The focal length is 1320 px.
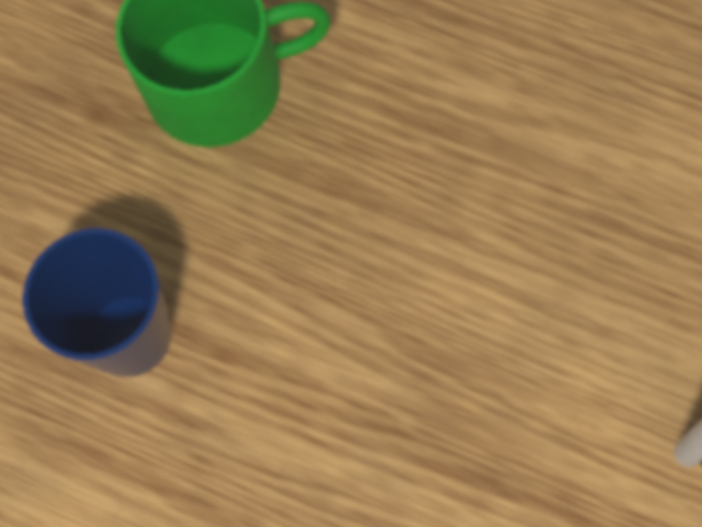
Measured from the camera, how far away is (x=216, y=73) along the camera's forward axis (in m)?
0.815

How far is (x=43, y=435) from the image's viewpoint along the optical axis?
76.0cm

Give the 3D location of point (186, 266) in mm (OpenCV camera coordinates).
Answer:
(-98, 2, 784)

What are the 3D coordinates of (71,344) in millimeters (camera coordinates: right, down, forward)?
(-153, 44, 729)

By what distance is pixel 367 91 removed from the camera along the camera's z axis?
81.0 cm

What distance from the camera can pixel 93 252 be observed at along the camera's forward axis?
28.17 inches

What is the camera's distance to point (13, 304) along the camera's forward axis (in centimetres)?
78.3

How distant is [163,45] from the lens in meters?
0.822

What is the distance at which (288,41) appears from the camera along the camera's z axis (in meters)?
0.798

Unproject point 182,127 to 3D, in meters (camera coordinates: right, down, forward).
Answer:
(-0.100, -0.080, 0.780)

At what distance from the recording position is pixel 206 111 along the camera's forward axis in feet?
2.474

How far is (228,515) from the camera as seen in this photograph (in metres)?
0.740
